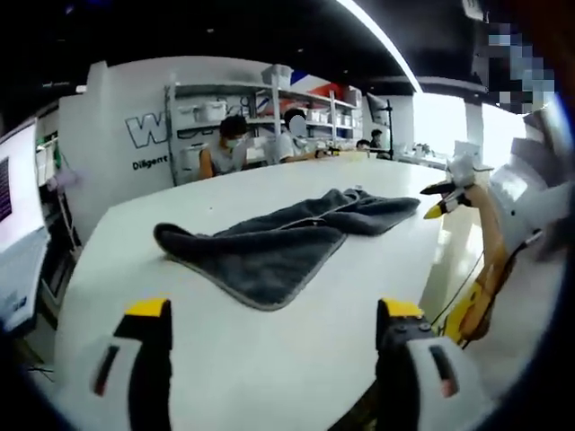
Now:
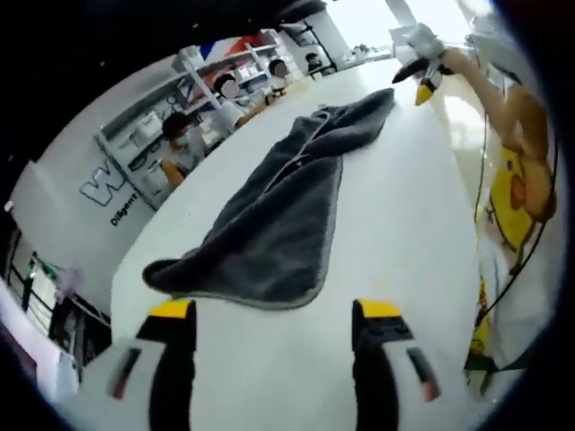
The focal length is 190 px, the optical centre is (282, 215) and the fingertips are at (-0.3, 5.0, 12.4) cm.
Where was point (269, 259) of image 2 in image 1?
[260, 272]
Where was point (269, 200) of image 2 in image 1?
[280, 236]
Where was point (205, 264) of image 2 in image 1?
[211, 250]
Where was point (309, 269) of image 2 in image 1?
[283, 291]
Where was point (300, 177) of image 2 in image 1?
[309, 232]
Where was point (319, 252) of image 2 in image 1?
[294, 285]
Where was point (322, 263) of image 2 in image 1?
[293, 292]
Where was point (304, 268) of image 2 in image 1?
[281, 288]
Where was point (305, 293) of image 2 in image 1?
[272, 303]
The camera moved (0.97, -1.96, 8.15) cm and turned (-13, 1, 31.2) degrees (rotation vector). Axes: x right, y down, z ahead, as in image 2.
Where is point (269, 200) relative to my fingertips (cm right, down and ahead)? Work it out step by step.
Same point in image 1: (280, 236)
Lens distortion: small
Without the rotation = (280, 236) rotated by (13, -1, -31.2) degrees = (277, 194)
Shift in x = 277 - 269 = 8 px, too small to triangulate
Depth ≈ 27.5 cm
Right of the camera = (x - centre x) · depth / focal length = (269 - 282) · 27.5 / 190 = -1.9 cm
Down from the camera = (y - centre y) · depth / focal length = (200 - 215) · 27.5 / 190 = -2.2 cm
From the fingertips = (right, down, depth) - fingertips = (-1.9, -2.2, 27.5) - (-0.3, 5.0, 12.4) = (-1.6, -7.2, 15.1) cm
If I closed now, would that point be between the fingertips? no
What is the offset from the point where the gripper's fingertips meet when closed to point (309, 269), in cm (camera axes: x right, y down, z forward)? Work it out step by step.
Same point in image 1: (283, 291)
Lens distortion: too large to triangulate
Depth ≈ 18.0 cm
Right of the camera ≈ 2.7 cm
Down from the camera ≈ 5.3 cm
From the fingertips = (right, down, depth) - fingertips = (2.7, 5.3, 18.0) - (-0.3, 5.0, 12.4) = (3.0, 0.3, 5.6) cm
If I closed now, would that point be between the fingertips? no
